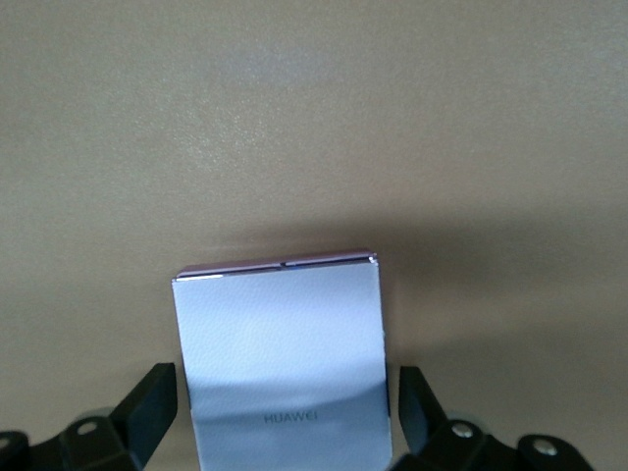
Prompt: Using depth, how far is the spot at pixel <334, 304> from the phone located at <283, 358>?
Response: 2.6cm

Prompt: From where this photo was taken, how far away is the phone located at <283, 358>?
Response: 13.2cm

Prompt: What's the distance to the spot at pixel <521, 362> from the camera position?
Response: 15.2cm

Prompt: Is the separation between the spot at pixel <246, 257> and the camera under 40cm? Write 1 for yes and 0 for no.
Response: 1

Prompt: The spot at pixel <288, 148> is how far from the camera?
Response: 14.3cm

